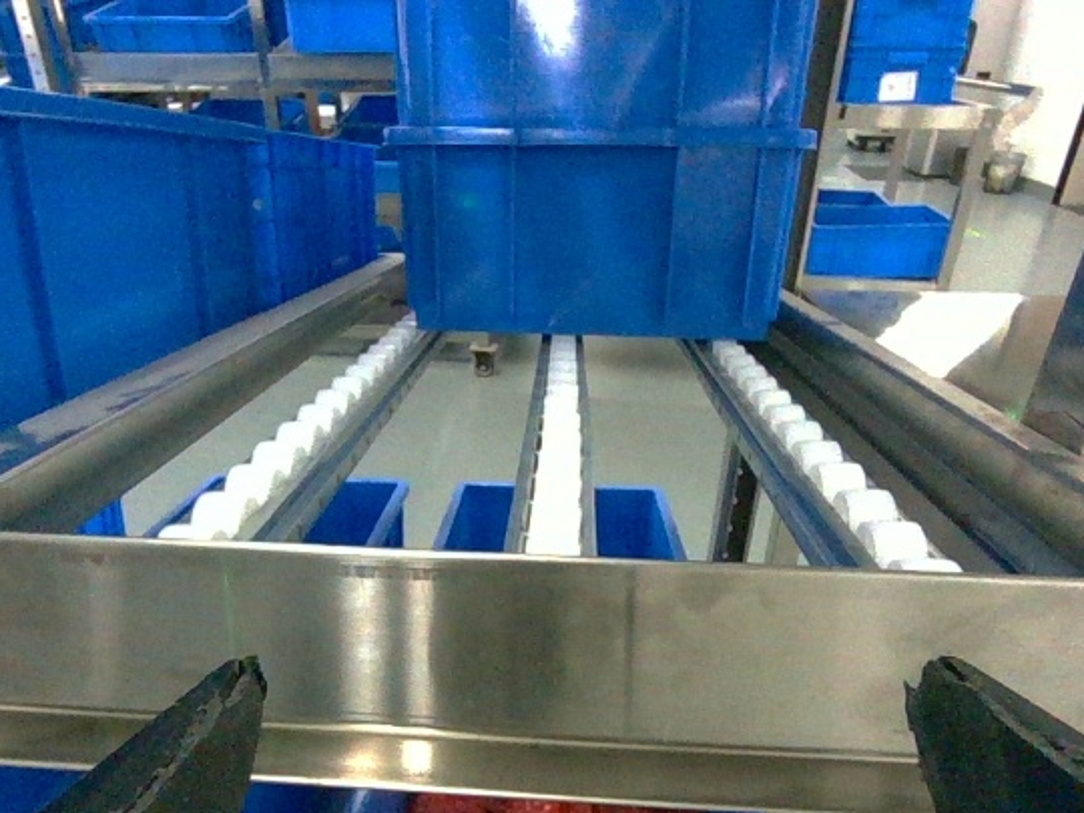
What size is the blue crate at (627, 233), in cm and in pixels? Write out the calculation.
True span ≈ 31.9 cm
Edge pixels: (406, 233), (787, 233)
Span in the image = 787 - 406 = 381 px
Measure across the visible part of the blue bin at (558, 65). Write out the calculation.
True span ≈ 31.3 cm
Edge pixels: (402, 65), (805, 65)
Span in the image = 805 - 402 = 403 px
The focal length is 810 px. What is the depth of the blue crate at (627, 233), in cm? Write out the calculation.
Distance from the camera = focal length · true span / span in the image = 810 · 31.9 / 381 = 67.8 cm
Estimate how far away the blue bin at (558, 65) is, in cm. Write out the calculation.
Distance from the camera = focal length · true span / span in the image = 810 · 31.3 / 403 = 62.9 cm
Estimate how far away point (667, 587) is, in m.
0.25
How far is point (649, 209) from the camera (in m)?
0.66
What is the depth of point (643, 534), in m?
1.34
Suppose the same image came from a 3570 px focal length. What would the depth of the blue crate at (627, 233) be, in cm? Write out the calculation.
Distance from the camera = focal length · true span / span in the image = 3570 · 31.9 / 381 = 298.9 cm
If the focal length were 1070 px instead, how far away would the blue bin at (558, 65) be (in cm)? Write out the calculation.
Distance from the camera = focal length · true span / span in the image = 1070 · 31.3 / 403 = 83.1 cm
